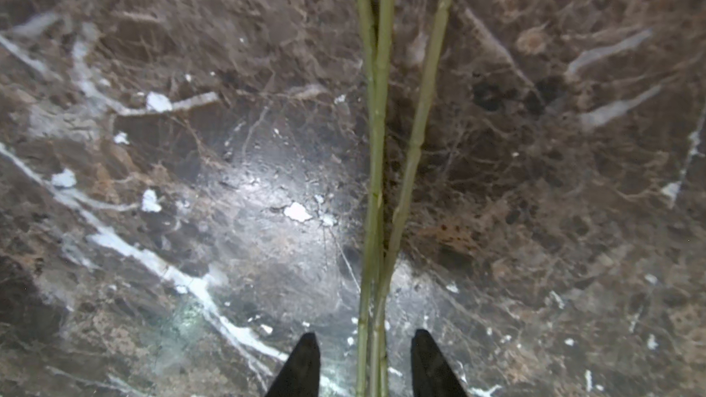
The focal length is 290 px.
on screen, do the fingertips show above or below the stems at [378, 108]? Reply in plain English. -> The fingertips appear below the stems at [378, 108] in the picture.
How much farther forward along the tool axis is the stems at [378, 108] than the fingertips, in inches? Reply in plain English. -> The approach depth from the fingertips to the stems at [378, 108] is about 1.4 in.
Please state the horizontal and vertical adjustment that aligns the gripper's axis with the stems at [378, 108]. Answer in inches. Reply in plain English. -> The in-plane displacement from the gripper axis to the stems at [378, 108] amounts to 0.1 in to the right and 2.6 in up.
